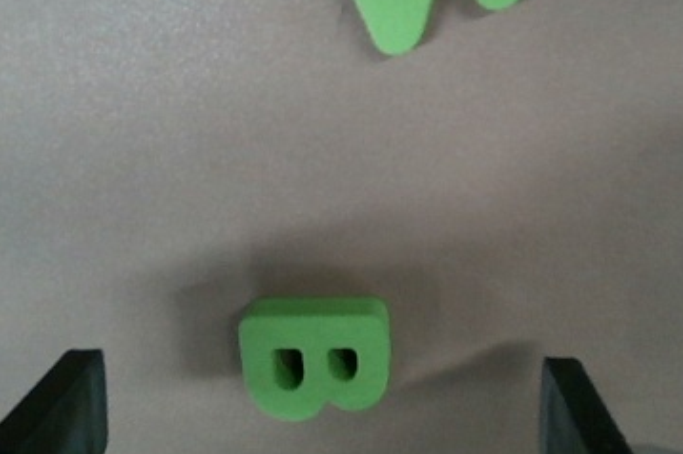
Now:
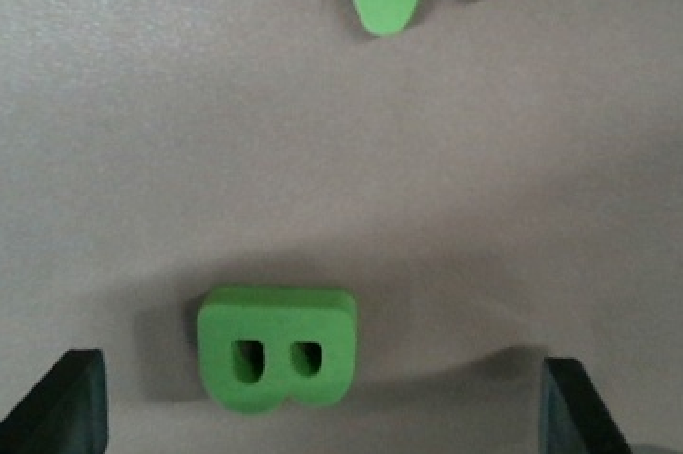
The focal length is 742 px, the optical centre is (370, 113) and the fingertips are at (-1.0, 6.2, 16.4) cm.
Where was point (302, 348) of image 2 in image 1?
[338, 354]
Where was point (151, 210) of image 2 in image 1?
[191, 229]
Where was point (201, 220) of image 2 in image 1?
[237, 237]
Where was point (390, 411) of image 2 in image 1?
[425, 410]
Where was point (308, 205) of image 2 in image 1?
[336, 217]
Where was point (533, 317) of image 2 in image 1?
[557, 314]
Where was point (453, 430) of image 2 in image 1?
[486, 425]
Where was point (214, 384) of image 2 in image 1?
[257, 391]
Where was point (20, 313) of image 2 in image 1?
[77, 333]
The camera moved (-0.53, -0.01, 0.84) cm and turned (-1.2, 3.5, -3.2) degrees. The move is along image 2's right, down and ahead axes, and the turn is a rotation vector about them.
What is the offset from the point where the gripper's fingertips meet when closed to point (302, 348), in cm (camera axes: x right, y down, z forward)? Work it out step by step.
Same point in image 1: (338, 354)
Lens distortion: small
Without the rotation = (338, 354) rotated by (1.2, -3.5, 3.2) degrees = (280, 335)
Disparity in x = 280 - 302 = -22 px
Pixels from centre = 280 - 370 = -90 px
Depth = (focal length · move right - pixels from centre · move ahead) / disparity = (742 · (-0.53) - (-90) · 0.84) / (-22) = (-393.26 - (-75.6)) / (-22) = -317.66 / (-22) = 14.4 cm
Right of the camera = (x - centre x) · depth / focal length = (302 - 370) · 14.4 / 742 = -1.3 cm
Down from the camera = (y - centre y) · depth / focal length = (348 - 113) · 14.4 / 742 = 4.6 cm
From the fingertips = (right, down, depth) - fingertips = (-1.3, 4.6, 14.4) - (-1.0, 6.2, 16.4) = (-0.3, -1.6, -2.0) cm
Would closing now pinch that exact spot? no
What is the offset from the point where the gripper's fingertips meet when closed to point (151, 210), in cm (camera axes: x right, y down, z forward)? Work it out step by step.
Same point in image 1: (191, 229)
Lens distortion: small
Without the rotation = (191, 229) rotated by (1.2, -3.5, 3.2) degrees = (137, 203)
Disparity in x = 137 - 151 = -14 px
Pixels from centre = 137 - 370 = -233 px
Depth = (focal length · move right - pixels from centre · move ahead) / disparity = (742 · (-0.53) - (-233) · 0.84) / (-14) = (-393.26 - (-195.72)) / (-14) = -197.54 / (-14) = 14.1 cm
Right of the camera = (x - centre x) · depth / focal length = (151 - 370) · 14.1 / 742 = -4.2 cm
Down from the camera = (y - centre y) · depth / focal length = (210 - 113) · 14.1 / 742 = 1.8 cm
From the fingertips = (right, down, depth) - fingertips = (-4.2, 1.8, 14.1) - (-1.0, 6.2, 16.4) = (-3.2, -4.4, -2.3) cm
Would closing now pinch that exact spot? no
